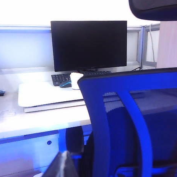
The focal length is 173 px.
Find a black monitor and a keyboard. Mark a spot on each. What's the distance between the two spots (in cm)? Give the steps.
Black monitor: pixel (89, 45), depth ≈ 115.2 cm
Keyboard: pixel (60, 78), depth ≈ 121.1 cm
Difference across the image ≈ 29.5 cm
Depth difference = 121.1 − 115.2 = 5.9 cm
Distance = √(difference across the image² + depth difference²) = √(29.5² + 5.9²) = 30.1 cm
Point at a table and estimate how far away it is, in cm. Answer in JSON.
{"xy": [32, 120], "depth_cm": 76.1}
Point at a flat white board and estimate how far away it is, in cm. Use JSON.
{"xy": [48, 94], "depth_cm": 95.9}
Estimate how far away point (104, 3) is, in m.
1.31
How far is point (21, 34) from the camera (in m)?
1.23
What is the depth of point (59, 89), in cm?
105.8
